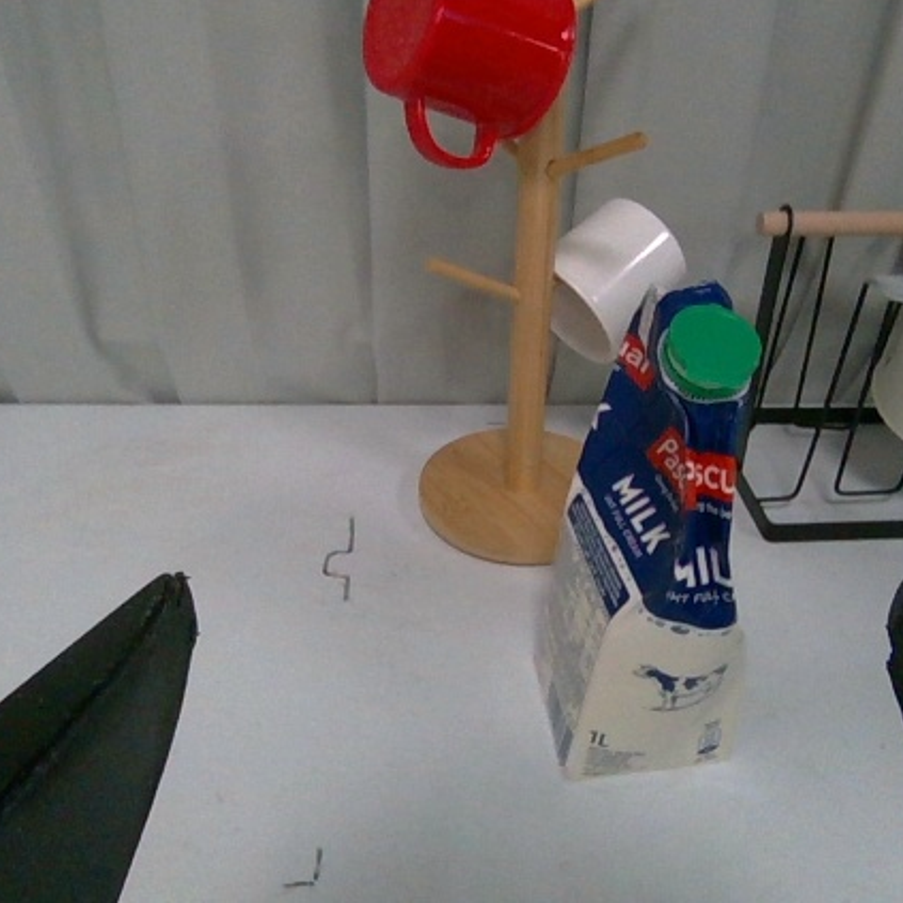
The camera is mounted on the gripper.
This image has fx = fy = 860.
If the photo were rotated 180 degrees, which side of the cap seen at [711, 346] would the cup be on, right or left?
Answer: Right.
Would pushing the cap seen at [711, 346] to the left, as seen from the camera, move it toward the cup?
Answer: Yes.
